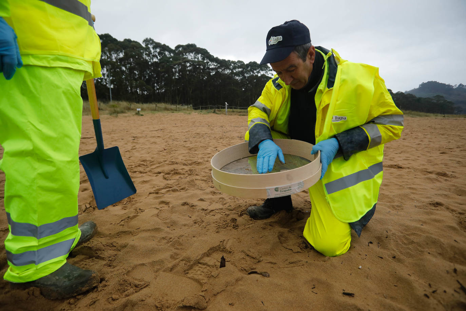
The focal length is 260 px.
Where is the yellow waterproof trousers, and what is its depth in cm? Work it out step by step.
Position in the image: (324, 223)
Edges: (282, 133), (338, 255)
Size in pixels = √((338 − 282)² + (255 − 133)²) = 134 px
Real size ≈ 55.7 cm
Distance = focal length × real size ÷ size in pixels = 260 × 55.7 ÷ 134 = 108.1 cm
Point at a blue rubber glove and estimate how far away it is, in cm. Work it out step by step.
Position in the image: (326, 152)
Edges: (320, 178), (330, 138)
Size in pixels = √((330 − 320)² + (178 − 138)²) = 41 px
Real size ≈ 16.1 cm
Distance = focal length × real size ÷ size in pixels = 260 × 16.1 ÷ 41 = 102.1 cm
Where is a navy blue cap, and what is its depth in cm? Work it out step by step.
Position in the image: (285, 40)
Edges: (259, 63), (305, 24)
Size in pixels = √((305 − 259)² + (63 − 24)²) = 60 px
Real size ≈ 25.1 cm
Distance = focal length × real size ÷ size in pixels = 260 × 25.1 ÷ 60 = 108.8 cm
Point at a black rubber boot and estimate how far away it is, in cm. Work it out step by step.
Position in the image: (63, 282)
Edges: (12, 287), (98, 277)
Size in pixels = √((98 − 12)² + (287 − 277)²) = 87 px
Real size ≈ 28.6 cm
Distance = focal length × real size ÷ size in pixels = 260 × 28.6 ÷ 87 = 85.5 cm
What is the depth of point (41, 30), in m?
0.823
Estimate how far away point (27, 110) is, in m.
0.795
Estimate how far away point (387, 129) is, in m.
1.072
